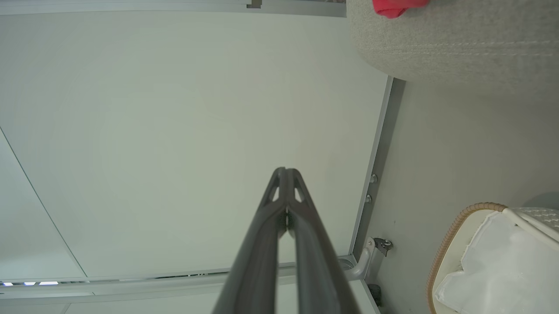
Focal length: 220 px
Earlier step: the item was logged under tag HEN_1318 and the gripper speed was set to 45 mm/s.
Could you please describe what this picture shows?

A dark gripper reaches into a scene with large white panels, a grey surface, a beige fabric-covered item with something red on it, and a white-lined container with a tan rim.

If you measured from the camera, would the spot at pixel x=218, y=79 or the spot at pixel x=83, y=258 be closer?

Between the spot at pixel x=83, y=258 and the spot at pixel x=218, y=79, the nearer to the camera turns out to be the spot at pixel x=218, y=79.

Identify whichever of the spot at pixel x=77, y=104 and the basket located at x=454, y=226 lies farther from the camera.

Depth comparison of the spot at pixel x=77, y=104 and the basket located at x=454, y=226: the farther is the spot at pixel x=77, y=104.

how far between the spot at pixel x=204, y=196 and the basket located at x=454, y=226

In the real scene, the spot at pixel x=204, y=196 and the basket located at x=454, y=226 are separated by 703 millimeters, point to point.

Does the spot at pixel x=204, y=196 or the spot at pixel x=344, y=81 sit farther from the camera?

From the camera's viewpoint, the farther of the spot at pixel x=204, y=196 and the spot at pixel x=344, y=81 is the spot at pixel x=204, y=196.

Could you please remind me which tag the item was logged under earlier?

HEN_1318

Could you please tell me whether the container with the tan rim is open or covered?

Open at the top

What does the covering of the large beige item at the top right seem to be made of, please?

It seems to be made of woven fabric.

